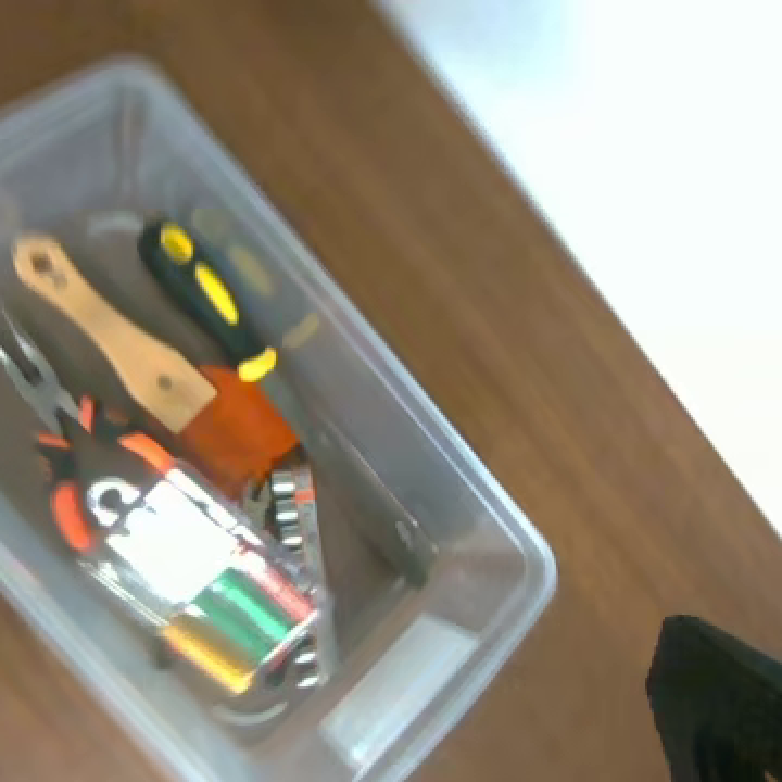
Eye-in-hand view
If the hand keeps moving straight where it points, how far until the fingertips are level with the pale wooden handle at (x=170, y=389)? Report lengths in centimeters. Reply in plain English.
Counting only the direction the gripper points, the pale wooden handle at (x=170, y=389) is ahead of the jaw tips by 27.4 centimeters.
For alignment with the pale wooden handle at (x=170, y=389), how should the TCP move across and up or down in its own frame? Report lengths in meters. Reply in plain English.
The sideways and vertical offset from the gripper's axis to the pale wooden handle at (x=170, y=389) is 0.078 meters left and 0.088 meters down.
